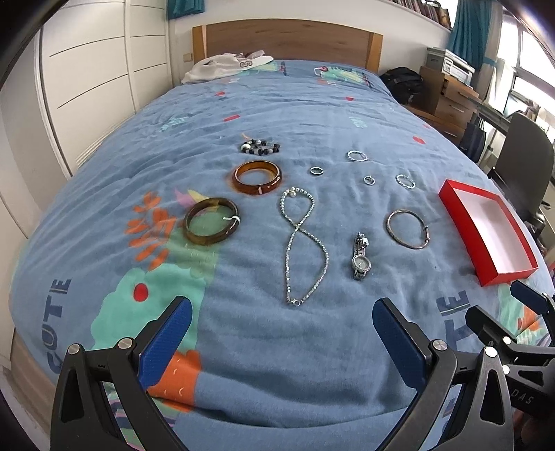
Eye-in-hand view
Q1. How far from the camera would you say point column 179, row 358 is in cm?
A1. 15.9 cm

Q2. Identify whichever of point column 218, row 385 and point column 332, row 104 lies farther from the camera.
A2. point column 332, row 104

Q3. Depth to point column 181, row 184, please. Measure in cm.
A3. 30.5 cm

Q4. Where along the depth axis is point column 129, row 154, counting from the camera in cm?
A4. 38.6 cm

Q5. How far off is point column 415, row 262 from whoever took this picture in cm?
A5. 23.0 cm

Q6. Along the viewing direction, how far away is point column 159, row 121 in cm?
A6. 52.3 cm

